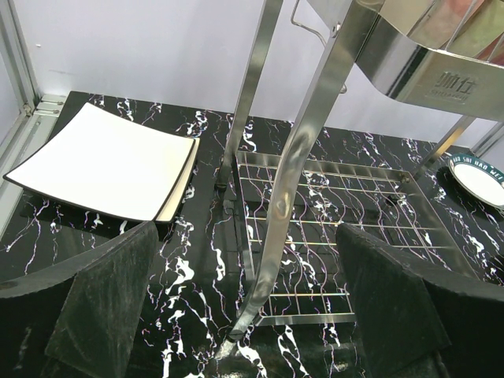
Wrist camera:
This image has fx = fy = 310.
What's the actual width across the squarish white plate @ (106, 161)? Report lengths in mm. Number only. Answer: 225
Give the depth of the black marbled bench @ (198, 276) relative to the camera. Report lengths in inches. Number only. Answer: 17.2
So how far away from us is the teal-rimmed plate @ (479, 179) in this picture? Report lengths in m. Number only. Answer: 0.822
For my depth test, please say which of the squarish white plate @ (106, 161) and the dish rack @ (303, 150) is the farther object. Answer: squarish white plate
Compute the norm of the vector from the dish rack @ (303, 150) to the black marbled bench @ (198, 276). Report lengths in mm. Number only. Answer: 272
